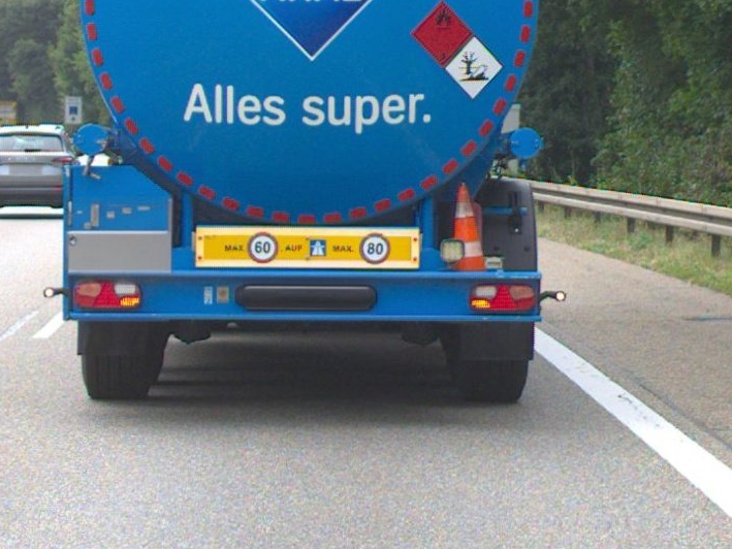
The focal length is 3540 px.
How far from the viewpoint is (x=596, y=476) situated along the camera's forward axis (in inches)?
615

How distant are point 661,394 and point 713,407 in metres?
0.75

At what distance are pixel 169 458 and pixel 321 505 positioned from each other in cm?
208

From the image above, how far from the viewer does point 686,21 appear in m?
66.2

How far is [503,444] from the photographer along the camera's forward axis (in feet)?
56.4

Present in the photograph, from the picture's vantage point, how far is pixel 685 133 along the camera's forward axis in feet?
221

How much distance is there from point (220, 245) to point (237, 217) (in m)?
1.23

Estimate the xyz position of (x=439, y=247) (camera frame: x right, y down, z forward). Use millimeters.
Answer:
(360, -131, 17350)

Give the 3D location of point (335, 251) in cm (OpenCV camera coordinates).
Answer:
(-15, -11, 1729)

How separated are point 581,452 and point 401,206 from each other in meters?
3.23

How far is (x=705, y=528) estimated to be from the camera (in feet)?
44.8

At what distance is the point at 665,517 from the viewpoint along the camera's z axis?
553 inches

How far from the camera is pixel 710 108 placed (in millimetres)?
64845

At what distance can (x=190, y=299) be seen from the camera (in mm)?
17358

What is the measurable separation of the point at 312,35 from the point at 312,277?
3.90 ft

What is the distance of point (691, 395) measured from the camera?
2043 centimetres

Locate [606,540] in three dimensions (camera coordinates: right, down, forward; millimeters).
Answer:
(906, 993, 13353)
